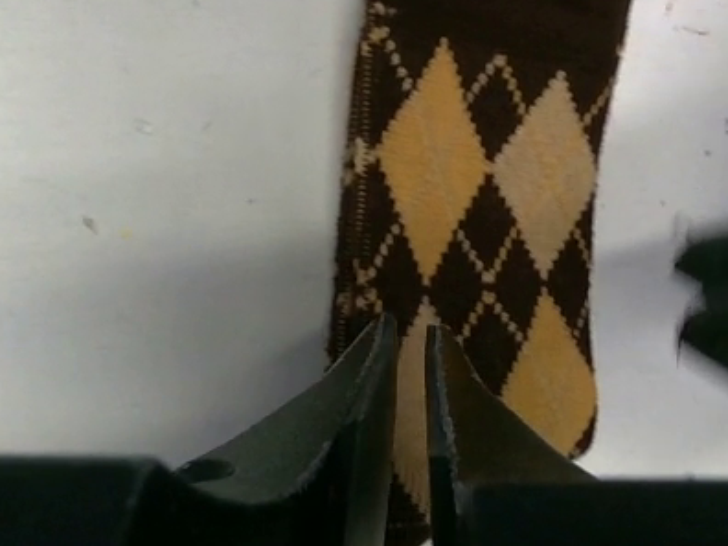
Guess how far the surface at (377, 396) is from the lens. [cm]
The depth is 13 centimetres.
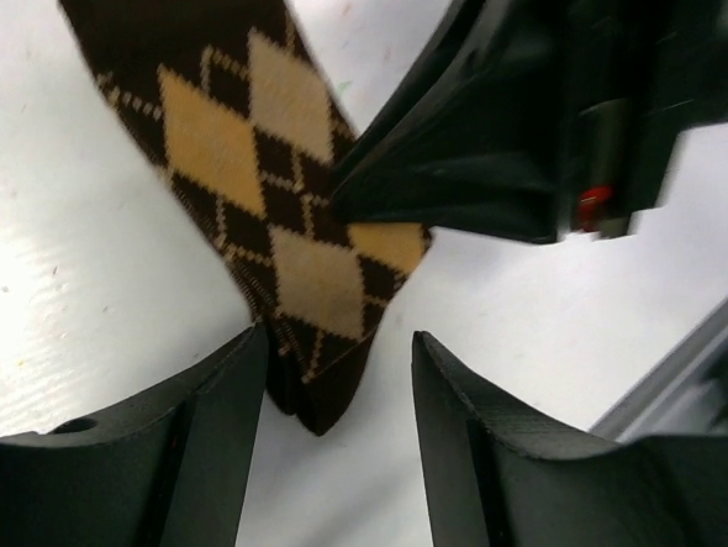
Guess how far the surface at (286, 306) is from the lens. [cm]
The depth is 17 centimetres.
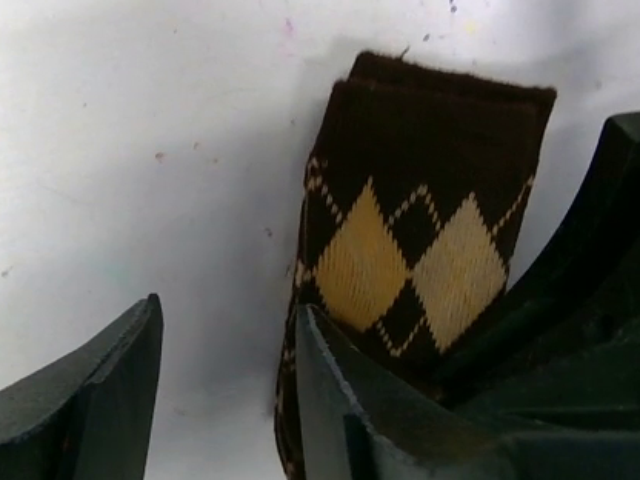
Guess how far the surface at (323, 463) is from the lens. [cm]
The depth is 9 centimetres.
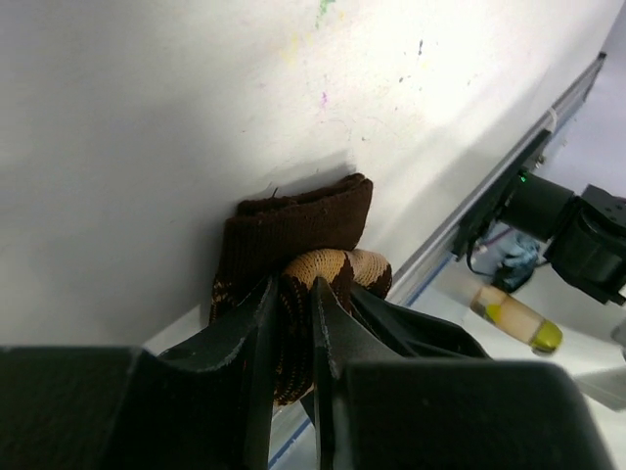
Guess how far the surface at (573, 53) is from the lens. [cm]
The depth is 39 centimetres.
